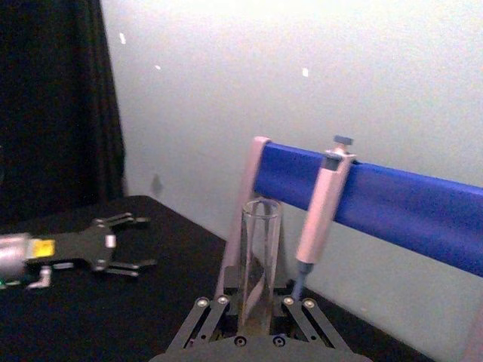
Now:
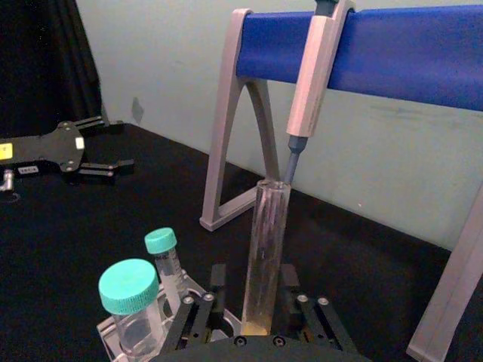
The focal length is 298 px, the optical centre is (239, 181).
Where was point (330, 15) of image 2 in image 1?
[335, 170]
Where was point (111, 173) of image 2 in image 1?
[135, 273]
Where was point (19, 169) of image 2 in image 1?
[56, 265]
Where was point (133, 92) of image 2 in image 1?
[155, 170]
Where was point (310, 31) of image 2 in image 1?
[319, 179]
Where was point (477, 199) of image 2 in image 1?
[466, 349]
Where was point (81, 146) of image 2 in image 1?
[112, 244]
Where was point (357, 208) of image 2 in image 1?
[361, 312]
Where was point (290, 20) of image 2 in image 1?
[302, 157]
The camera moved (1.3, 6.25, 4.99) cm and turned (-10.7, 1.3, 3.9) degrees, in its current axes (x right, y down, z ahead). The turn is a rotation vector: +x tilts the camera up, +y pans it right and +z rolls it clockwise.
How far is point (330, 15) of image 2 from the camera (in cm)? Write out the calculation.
In image 1: (335, 170)
Lens distortion: small
Corrected for the turn = (335, 170) rotated by (10.7, -1.3, -3.9) degrees = (327, 107)
Shift in y = 107 - 15 = 92 px
Pixels from centre = 107 - 181 = -74 px
Depth = (focal length * move down - pixels from centre * move ahead) / shift = (298 * 6.25 - (-74) * 4.99) / 92 = (1862.5 - (-369.26)) / 92 = 2231.76 / 92 = 24.3 cm
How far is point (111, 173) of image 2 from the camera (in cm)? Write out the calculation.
In image 1: (135, 273)
Lens distortion: small
Corrected for the turn = (135, 273) rotated by (10.7, -1.3, -3.9) degrees = (136, 222)
Shift in y = 222 - 173 = 49 px
Pixels from centre = 222 - 181 = 41 px
Depth = (focal length * move down - pixels from centre * move ahead) / shift = (298 * 6.25 - 41 * 4.99) / 49 = (1862.5 - 204.59) / 49 = 1657.91 / 49 = 33.8 cm
